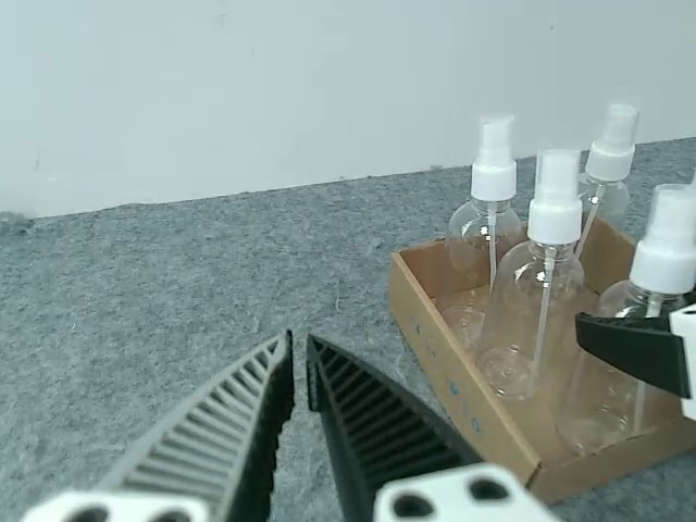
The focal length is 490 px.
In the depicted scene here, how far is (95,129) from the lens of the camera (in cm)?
40.4

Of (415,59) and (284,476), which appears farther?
(415,59)

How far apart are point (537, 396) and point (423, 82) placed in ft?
0.926

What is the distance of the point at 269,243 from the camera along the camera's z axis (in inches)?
14.25

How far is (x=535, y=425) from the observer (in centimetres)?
25.9

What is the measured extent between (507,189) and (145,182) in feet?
1.041

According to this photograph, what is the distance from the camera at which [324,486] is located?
22.3 cm

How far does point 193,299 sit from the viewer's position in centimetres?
31.7

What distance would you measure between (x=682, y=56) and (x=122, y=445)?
0.550 meters

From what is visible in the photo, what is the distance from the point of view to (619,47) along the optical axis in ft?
1.452

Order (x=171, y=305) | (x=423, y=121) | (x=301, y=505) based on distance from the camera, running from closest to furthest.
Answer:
(x=301, y=505), (x=171, y=305), (x=423, y=121)

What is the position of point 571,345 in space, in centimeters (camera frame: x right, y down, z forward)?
(13.3, 5.0, 28.3)

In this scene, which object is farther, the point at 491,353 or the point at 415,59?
the point at 415,59

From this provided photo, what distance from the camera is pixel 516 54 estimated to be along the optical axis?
433 millimetres

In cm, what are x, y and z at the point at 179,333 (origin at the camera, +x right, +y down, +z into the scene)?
(-9.4, 4.5, 29.5)

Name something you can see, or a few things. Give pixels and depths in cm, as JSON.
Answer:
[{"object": "box", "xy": [457, 392], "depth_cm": 24.7}, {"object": "white wall", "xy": [272, 87], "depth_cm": 41.4}]

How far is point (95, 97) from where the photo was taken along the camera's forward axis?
0.392 m

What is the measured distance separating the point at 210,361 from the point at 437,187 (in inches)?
9.51
